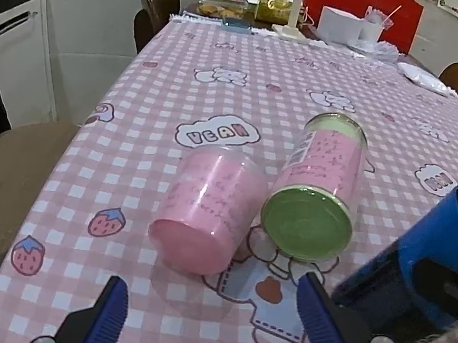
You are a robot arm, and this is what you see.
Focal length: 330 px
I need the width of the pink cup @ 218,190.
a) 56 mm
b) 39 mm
a
